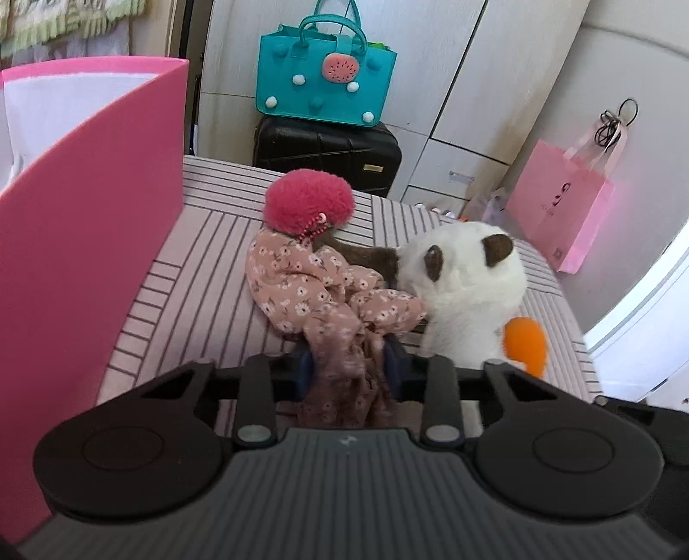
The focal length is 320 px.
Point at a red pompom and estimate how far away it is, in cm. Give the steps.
Position in the image: (295, 201)
Opposite edges: (264, 208), (352, 191)
Span in pixels = √((352 - 264)² + (208 - 191)²) = 90 px
Actual span ≈ 6.4 cm
Distance = focal length · actual span / span in pixels = 320 · 6.4 / 90 = 22.8 cm
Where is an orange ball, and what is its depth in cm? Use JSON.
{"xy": [525, 341], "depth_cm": 17.9}
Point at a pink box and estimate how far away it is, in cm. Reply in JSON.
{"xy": [94, 131], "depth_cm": 8.1}
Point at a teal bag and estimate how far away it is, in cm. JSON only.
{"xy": [312, 74], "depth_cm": 61.0}
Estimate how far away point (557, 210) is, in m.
0.699
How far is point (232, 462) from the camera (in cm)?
4.7
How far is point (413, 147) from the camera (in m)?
0.959
